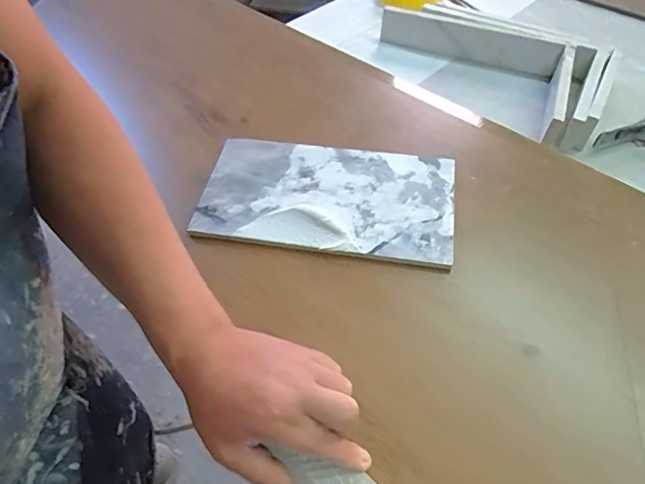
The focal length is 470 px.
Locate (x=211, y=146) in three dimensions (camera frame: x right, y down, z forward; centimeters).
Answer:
(-14.1, -12.1, 59.7)

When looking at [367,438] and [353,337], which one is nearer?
[367,438]

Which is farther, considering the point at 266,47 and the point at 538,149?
the point at 266,47

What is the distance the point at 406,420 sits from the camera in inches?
15.41

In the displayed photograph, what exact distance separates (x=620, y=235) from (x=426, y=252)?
0.206 meters

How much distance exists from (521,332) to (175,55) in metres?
0.640

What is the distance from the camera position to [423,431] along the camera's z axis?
38.6 centimetres

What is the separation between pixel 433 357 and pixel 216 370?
19.8 cm

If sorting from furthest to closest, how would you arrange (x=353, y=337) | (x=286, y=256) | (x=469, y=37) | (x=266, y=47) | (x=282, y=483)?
(x=469, y=37) → (x=266, y=47) → (x=286, y=256) → (x=353, y=337) → (x=282, y=483)

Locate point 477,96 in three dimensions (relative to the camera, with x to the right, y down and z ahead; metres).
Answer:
(0.245, -0.231, 0.754)

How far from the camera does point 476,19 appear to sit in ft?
2.527

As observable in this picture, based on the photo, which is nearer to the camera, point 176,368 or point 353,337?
point 176,368

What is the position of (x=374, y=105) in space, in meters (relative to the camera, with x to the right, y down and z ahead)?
(0.071, -0.188, 0.650)

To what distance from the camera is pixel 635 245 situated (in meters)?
0.484

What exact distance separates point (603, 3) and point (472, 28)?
0.328 meters

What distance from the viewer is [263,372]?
0.341m

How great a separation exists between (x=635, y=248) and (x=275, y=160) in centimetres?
39.5

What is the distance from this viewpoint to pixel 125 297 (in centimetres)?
36.6

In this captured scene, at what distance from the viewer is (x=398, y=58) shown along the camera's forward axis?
0.805m

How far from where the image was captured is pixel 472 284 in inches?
18.43

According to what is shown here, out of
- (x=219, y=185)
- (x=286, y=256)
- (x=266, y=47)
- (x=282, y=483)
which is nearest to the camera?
(x=282, y=483)

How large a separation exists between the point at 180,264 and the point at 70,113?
0.133 meters

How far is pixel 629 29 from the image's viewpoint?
86.4 cm
